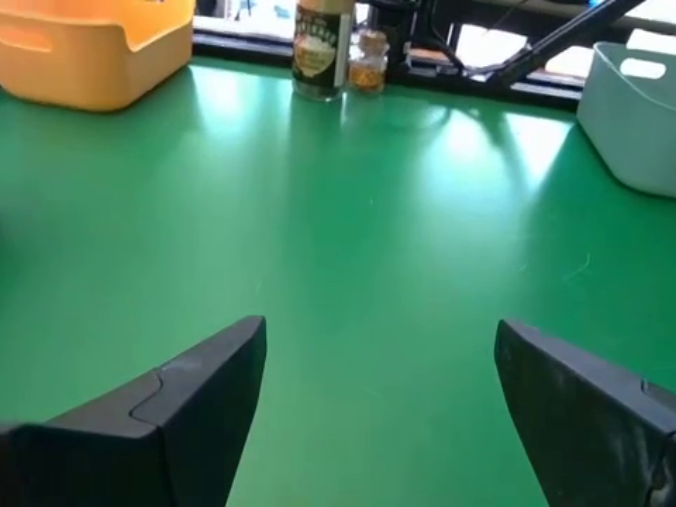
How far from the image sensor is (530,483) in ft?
0.625

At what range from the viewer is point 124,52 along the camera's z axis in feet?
1.265

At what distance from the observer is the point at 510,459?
0.198 meters

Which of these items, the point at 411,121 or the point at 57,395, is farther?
the point at 411,121

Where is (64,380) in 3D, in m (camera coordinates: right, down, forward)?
(-0.123, 0.057, 0.203)

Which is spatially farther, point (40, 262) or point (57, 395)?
point (40, 262)

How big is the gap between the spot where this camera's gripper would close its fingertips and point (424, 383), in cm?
12.7

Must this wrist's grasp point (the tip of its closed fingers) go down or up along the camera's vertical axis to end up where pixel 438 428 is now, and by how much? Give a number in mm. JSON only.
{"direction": "down", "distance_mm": 60}

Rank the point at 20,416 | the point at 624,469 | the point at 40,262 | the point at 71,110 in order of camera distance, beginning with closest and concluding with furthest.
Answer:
1. the point at 624,469
2. the point at 20,416
3. the point at 40,262
4. the point at 71,110

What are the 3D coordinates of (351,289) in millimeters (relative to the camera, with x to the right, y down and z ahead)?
(8, 21, 269)

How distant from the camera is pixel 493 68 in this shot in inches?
21.23

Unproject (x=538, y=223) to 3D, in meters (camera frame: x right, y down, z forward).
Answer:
(0.154, -0.023, 0.349)

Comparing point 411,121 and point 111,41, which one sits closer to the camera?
point 111,41

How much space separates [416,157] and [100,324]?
11.35 inches

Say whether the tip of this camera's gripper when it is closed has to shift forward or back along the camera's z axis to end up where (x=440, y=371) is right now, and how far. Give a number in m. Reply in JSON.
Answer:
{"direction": "forward", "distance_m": 0.121}

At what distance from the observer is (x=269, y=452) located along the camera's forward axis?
189 millimetres

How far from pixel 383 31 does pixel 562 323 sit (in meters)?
0.393

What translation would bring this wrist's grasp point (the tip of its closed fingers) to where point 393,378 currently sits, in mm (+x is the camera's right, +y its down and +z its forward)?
(17, 41, 115)

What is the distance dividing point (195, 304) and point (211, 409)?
0.595ft

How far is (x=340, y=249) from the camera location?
29.6cm

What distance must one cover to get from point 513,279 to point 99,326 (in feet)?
0.796

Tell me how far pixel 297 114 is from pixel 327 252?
0.210 metres

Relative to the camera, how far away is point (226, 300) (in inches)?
9.89

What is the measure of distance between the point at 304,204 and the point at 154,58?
0.785ft

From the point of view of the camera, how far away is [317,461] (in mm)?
188

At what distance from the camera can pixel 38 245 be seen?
268 millimetres

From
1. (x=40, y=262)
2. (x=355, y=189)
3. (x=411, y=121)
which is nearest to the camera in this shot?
(x=40, y=262)
